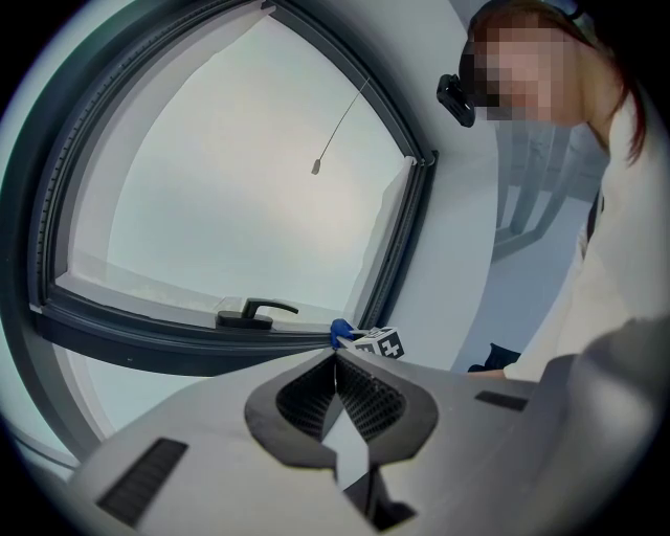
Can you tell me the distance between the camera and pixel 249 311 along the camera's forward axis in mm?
295

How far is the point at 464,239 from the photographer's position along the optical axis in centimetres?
43.2

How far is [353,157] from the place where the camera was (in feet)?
1.32

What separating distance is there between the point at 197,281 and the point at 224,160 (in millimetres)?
230

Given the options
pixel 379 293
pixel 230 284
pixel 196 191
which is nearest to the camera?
pixel 196 191

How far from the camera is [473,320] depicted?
0.36m

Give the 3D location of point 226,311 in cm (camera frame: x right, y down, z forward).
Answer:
(-22.0, 8.6, 28.0)

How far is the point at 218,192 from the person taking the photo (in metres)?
0.23

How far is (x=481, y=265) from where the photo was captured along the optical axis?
1.247ft

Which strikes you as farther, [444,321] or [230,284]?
[444,321]

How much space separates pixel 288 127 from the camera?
10.66 inches

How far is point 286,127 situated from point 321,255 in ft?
1.06

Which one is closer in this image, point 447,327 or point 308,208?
point 308,208

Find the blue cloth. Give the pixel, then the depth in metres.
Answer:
(340, 333), 0.428 metres

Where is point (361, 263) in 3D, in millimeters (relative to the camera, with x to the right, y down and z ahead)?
(93, -21, 538)

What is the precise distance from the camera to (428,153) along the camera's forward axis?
0.50 metres

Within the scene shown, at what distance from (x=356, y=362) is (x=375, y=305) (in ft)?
1.57

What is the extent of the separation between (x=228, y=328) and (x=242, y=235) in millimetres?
184
